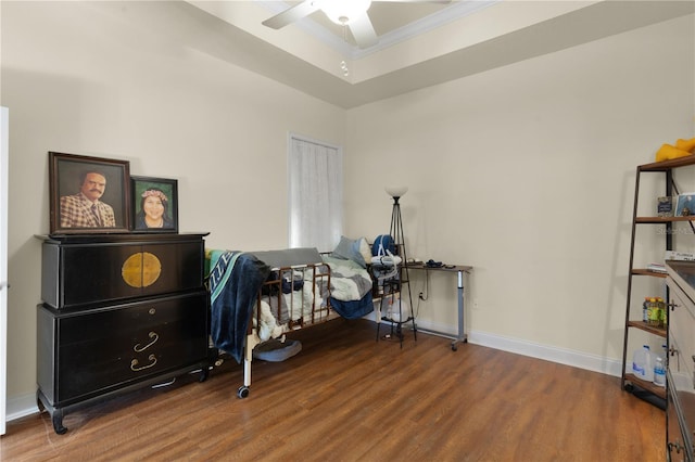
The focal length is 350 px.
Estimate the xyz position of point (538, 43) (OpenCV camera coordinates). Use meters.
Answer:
(1.59, -1.56, 2.88)

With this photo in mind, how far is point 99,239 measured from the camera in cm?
206

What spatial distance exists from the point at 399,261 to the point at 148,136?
2389 millimetres

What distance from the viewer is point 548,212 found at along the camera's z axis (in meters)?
3.04

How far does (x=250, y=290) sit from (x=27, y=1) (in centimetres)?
226

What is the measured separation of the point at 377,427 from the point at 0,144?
255 cm

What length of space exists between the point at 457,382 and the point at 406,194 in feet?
6.82

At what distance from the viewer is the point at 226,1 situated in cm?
254

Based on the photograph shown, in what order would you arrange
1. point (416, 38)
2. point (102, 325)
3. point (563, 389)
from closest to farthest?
point (102, 325)
point (563, 389)
point (416, 38)

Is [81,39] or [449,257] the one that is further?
[449,257]

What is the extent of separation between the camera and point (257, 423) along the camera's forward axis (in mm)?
2039

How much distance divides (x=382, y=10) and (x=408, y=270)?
259cm

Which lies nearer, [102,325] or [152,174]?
[102,325]

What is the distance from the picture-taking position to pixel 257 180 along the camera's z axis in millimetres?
3484

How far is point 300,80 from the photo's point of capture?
363 centimetres

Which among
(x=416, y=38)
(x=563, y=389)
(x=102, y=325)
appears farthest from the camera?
(x=416, y=38)

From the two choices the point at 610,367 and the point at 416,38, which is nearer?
the point at 610,367

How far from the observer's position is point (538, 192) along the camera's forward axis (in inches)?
122

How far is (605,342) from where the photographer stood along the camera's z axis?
110 inches

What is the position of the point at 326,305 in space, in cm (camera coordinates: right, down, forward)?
(-18, 64, 298)

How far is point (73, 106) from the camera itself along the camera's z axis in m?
2.33

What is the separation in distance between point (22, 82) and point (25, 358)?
171 cm

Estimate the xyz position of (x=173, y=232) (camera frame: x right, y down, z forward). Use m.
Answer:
(-1.39, 0.01, 2.76)
